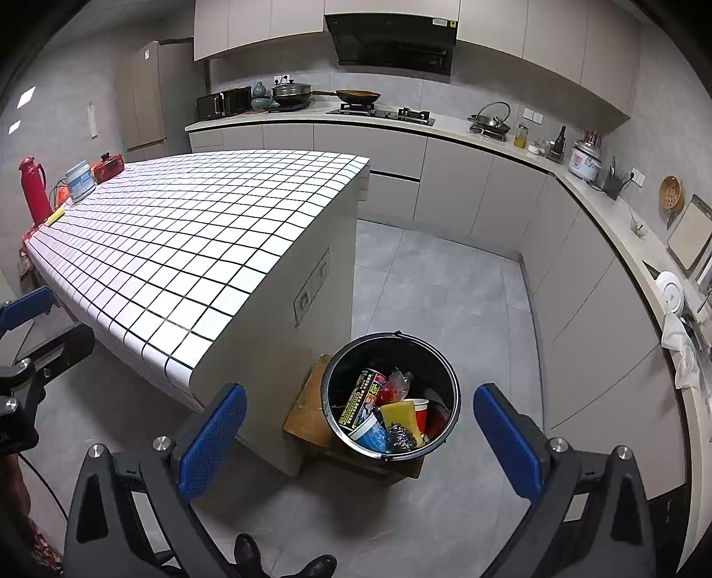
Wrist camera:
Estimate depth: the red paper cup near (421, 414). Give it in cm. 51.6
Camera distance of the low wooden stool near (303, 416)? Give it in cm. 63.8
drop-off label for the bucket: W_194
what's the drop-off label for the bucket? it's W_194
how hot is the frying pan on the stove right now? can't tell from a photo
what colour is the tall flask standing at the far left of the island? the flask is red.
Depth estimate for the metal scourer near (401, 438), please. Give it in cm. 45.4
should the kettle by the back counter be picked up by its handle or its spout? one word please handle
Which object has the greater depth, the printed can near (362, 396) or pixel (482, 348)? pixel (482, 348)
